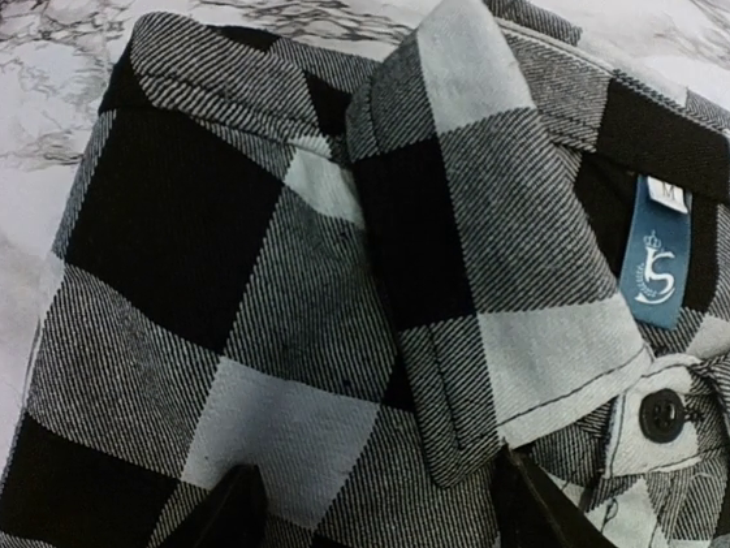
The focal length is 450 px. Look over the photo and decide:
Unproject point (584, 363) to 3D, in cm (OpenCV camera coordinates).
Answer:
(4.5, 1.9, 8.3)

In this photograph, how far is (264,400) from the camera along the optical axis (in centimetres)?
9.2

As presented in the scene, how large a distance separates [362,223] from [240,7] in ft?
0.38

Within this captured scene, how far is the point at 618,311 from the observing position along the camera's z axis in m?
0.08

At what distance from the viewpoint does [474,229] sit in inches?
3.41

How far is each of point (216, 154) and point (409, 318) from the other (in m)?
0.05

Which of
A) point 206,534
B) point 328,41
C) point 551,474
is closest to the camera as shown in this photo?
point 206,534

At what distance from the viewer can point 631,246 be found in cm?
9.0

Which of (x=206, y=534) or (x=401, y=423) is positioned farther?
(x=401, y=423)

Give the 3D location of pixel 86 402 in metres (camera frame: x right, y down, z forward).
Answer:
(-0.057, 0.026, 0.077)

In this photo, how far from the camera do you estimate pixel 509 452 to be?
8.9cm

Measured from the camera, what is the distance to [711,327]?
0.286 ft

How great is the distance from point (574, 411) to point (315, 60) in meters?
0.10

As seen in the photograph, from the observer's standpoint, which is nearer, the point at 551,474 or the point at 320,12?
the point at 551,474

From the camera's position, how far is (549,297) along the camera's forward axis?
0.269 ft

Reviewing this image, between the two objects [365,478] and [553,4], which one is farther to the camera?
[553,4]

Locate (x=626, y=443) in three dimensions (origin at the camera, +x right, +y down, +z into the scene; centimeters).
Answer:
(5.8, 3.8, 8.3)

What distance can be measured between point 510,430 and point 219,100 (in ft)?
0.31

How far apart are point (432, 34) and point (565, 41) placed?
0.04m

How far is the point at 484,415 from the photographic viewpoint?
0.296 ft

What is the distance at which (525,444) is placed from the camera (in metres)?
0.09

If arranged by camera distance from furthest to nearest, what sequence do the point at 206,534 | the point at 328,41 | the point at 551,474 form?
the point at 328,41 → the point at 551,474 → the point at 206,534

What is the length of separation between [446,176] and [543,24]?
52 mm
